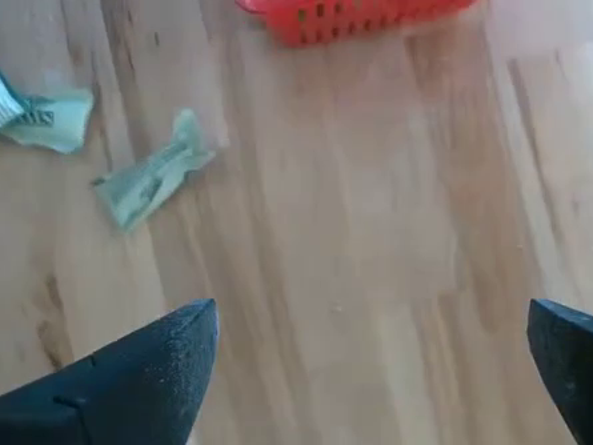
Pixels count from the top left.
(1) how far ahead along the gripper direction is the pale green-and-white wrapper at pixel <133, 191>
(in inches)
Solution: 3.6 inches along the approach axis.
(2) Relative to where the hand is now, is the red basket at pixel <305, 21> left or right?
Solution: Looks like left.
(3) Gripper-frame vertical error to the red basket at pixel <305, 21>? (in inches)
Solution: Move the gripper 3.0 inches up.
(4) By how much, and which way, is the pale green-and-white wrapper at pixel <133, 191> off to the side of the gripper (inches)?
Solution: Looks like 4.0 inches left.
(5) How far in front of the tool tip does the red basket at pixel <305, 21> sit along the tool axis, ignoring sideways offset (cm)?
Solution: 9.1 centimeters more.
